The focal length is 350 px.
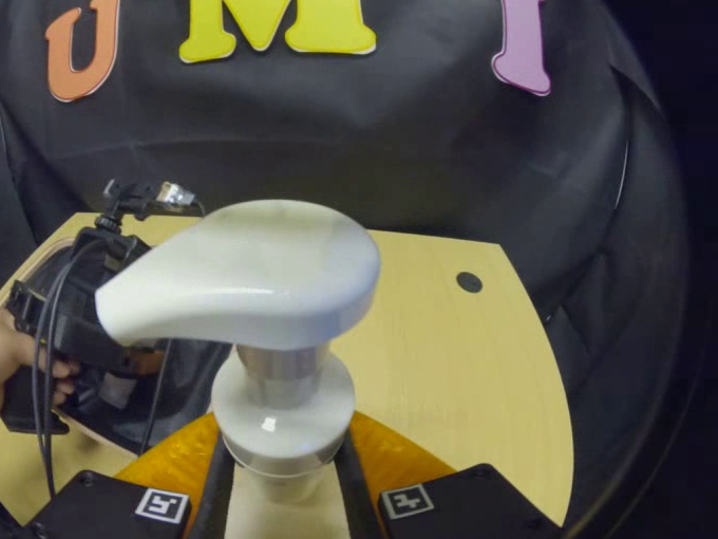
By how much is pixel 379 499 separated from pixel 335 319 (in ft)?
0.204

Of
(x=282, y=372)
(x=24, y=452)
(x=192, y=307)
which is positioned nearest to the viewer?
(x=192, y=307)

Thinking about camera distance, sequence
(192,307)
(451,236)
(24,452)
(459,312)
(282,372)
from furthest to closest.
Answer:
1. (451,236)
2. (459,312)
3. (24,452)
4. (282,372)
5. (192,307)

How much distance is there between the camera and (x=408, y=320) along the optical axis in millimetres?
516

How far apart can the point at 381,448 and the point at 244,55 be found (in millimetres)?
676

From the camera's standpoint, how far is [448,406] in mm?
402

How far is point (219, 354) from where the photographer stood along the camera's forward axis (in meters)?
0.337

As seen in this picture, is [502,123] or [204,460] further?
[502,123]

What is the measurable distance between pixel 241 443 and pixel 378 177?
2.097 feet

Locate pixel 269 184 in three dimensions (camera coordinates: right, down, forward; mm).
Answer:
(-175, -199, 671)

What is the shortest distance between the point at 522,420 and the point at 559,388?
3.93 inches

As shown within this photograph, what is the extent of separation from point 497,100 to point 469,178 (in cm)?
19.3

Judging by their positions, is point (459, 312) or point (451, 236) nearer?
point (459, 312)

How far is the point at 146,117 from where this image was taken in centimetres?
53.6

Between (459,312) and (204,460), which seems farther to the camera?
(459,312)

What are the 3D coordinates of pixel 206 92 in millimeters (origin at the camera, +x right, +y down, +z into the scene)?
(-262, -386, 528)

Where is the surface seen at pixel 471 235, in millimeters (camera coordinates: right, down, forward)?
(259, -89, 760)

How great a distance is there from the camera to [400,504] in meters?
0.069

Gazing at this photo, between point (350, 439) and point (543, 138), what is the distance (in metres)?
0.742

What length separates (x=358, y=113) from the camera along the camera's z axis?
57.2 cm

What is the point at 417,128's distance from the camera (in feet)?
1.950

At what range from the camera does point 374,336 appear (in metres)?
0.483

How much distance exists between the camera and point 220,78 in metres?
0.517
